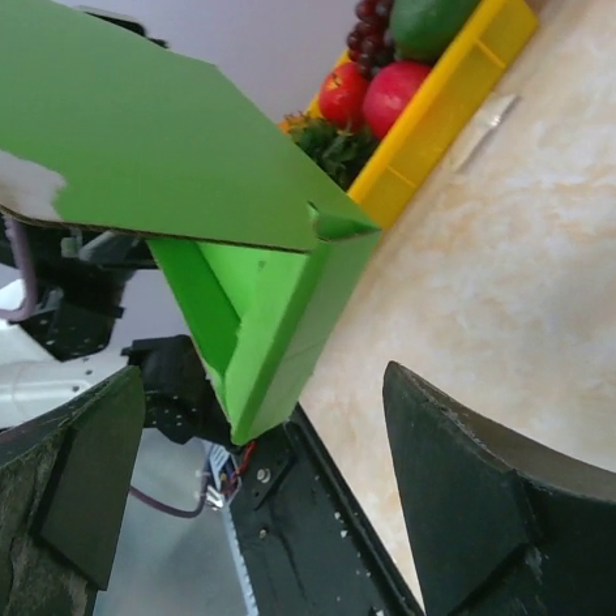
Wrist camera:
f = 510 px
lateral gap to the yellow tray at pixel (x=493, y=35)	right 19 cm
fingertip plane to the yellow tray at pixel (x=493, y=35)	37 cm
